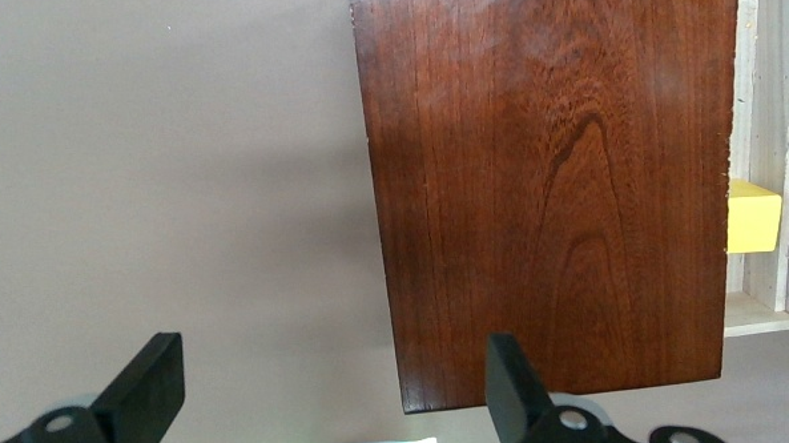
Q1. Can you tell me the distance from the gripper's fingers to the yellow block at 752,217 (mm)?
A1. 417 mm

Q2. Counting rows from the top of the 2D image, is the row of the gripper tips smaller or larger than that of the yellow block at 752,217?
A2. larger

